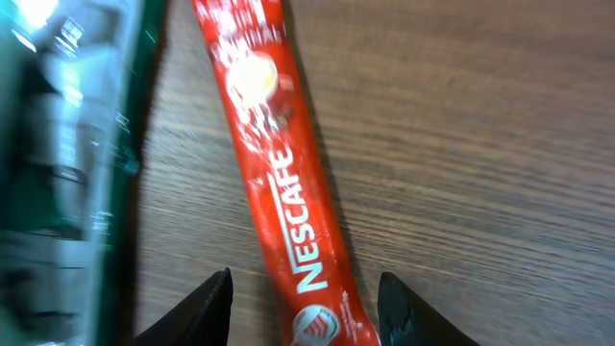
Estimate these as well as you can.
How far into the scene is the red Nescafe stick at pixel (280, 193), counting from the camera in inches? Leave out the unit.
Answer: 4.0
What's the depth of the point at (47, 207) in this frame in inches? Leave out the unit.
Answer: 4.1
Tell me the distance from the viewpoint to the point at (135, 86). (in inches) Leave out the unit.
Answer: 4.5
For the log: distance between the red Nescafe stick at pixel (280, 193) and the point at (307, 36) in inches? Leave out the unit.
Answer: 2.4
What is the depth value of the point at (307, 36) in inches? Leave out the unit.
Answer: 4.6
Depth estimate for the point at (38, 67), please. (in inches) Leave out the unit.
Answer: 4.2
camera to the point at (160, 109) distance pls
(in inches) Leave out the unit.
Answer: 4.7
